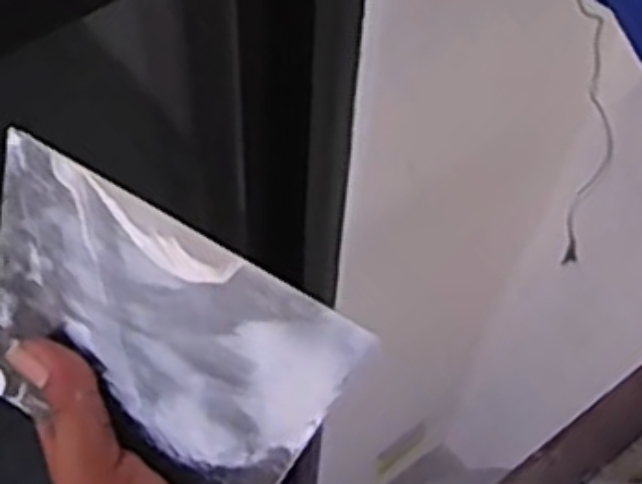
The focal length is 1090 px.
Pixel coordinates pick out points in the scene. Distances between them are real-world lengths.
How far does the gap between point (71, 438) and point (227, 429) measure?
54 mm

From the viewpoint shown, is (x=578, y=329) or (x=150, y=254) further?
(x=578, y=329)

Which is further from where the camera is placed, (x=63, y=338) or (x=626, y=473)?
(x=626, y=473)

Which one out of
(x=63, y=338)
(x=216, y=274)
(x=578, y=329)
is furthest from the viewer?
(x=578, y=329)

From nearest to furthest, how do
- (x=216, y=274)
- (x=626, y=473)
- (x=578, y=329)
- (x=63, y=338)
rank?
(x=216, y=274), (x=63, y=338), (x=626, y=473), (x=578, y=329)

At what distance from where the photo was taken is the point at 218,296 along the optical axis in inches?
14.27

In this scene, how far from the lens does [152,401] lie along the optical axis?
0.388 m

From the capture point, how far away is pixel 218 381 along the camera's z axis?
371mm

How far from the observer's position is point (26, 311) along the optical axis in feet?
1.331

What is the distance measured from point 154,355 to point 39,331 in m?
0.048

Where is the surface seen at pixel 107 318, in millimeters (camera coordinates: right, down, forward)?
(-75, 27, 387)

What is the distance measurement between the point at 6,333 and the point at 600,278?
1.214 m

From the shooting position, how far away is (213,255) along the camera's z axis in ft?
1.176

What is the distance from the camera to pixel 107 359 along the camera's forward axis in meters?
0.393

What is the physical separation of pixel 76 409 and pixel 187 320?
52 mm

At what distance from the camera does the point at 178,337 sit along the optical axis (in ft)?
1.231

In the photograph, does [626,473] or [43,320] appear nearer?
[43,320]

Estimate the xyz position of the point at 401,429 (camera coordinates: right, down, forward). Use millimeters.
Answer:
(167, 390, 2281)

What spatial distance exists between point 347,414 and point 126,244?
1.941m

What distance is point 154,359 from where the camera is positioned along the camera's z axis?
383 millimetres

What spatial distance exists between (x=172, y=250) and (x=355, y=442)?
1968mm

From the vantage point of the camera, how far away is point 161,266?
36.8 centimetres

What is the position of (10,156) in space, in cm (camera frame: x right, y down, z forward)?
(-11.0, -3.0, 38.8)
